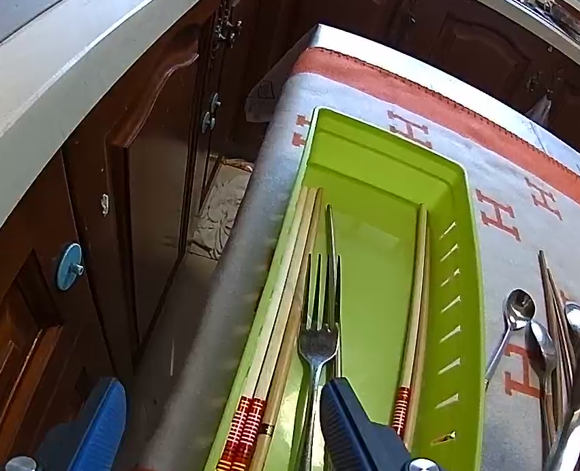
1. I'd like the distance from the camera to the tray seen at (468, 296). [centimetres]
Approx. 22.3 cm.
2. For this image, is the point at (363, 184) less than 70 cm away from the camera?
Yes.
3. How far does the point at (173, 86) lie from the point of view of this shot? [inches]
Approx. 17.1 in.
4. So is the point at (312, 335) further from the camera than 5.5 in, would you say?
Yes.
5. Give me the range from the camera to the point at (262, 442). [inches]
Approx. 6.8 in.
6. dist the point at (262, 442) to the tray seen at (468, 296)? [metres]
Approx. 0.138 m.
